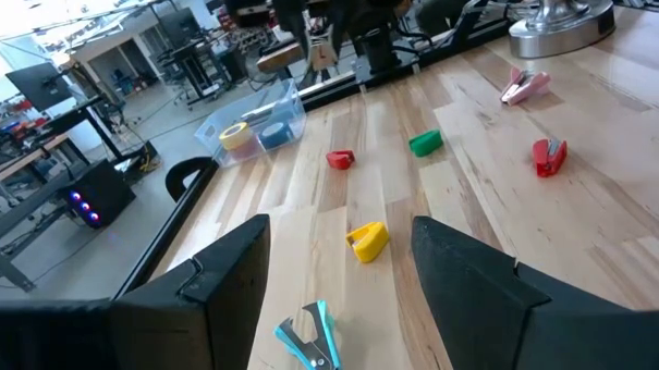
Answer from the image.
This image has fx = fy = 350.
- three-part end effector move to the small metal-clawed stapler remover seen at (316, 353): 8 millimeters left, 150 millimeters down, 98 millimeters forward
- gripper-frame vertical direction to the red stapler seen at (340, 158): down
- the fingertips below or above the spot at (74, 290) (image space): above
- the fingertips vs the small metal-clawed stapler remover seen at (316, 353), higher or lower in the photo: higher
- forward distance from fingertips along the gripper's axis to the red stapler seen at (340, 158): 366 millimeters
